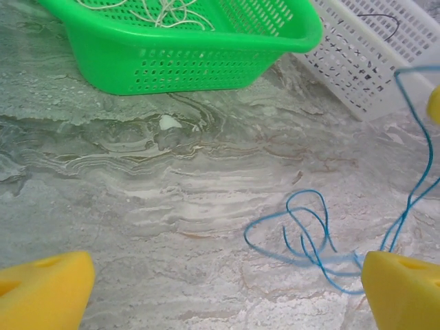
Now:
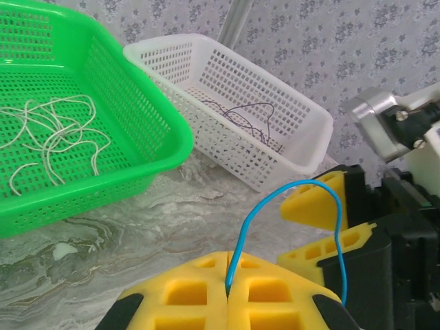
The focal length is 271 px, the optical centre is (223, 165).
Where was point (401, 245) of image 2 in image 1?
out of view
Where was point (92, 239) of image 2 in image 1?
[195, 120]
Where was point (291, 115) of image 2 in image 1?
[408, 45]
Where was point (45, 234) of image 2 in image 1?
[151, 102]
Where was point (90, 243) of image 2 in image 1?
[193, 122]
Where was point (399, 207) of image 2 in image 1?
out of view
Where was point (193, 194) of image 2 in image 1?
[293, 104]
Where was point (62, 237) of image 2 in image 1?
[167, 110]
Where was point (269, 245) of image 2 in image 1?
[367, 175]
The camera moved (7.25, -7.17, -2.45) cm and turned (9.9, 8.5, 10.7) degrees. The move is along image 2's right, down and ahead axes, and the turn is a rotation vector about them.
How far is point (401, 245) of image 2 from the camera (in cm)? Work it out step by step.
In image 1: out of view, so can't triangulate
Depth ≈ 13.4 cm
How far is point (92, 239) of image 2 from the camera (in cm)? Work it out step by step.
In image 1: (195, 120)
Lens distortion: small
Without the rotation = (195, 120) rotated by (-9.9, -8.5, -10.7) degrees = (150, 176)
Shift in y = 176 − 239 = -63 px
Pixels from centre = 176 − 165 = 11 px
Depth = (focal length × move down − pixels from centre × move ahead) / shift = (271 × (-7.17) − 11 × (-2.45)) / (-63) = (-1943.07 − (-26.95)) / (-63) = -1916.12 / (-63) = 30.4 cm
